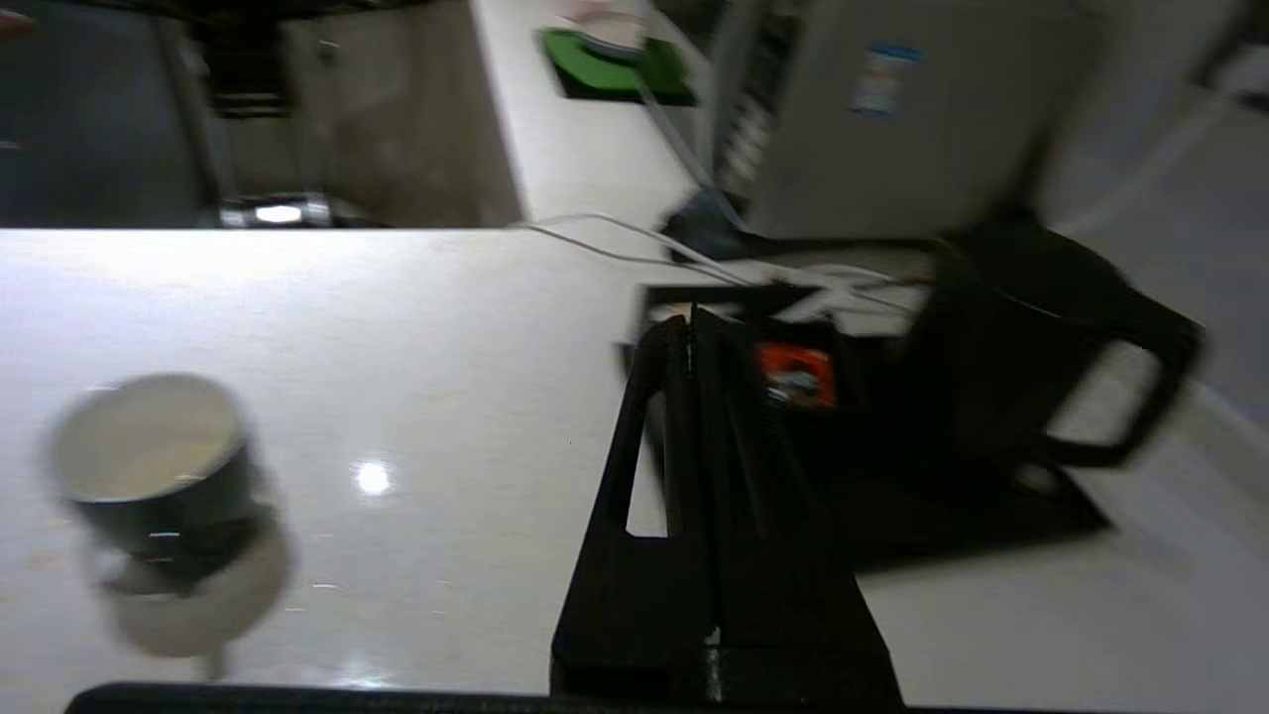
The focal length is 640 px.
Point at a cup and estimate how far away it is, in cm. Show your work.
Location: (147, 449)
Edges: (96, 392), (243, 548)
Apparent size = √((243 − 96)² + (548 − 392)²) = 214 px
Physical size ≈ 11.5 cm
Distance from the camera = focal length × physical size / apparent size = 640 × 11.5 / 214 = 34.4 cm
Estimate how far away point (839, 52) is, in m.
0.583
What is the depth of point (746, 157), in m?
0.681
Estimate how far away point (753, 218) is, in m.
0.689
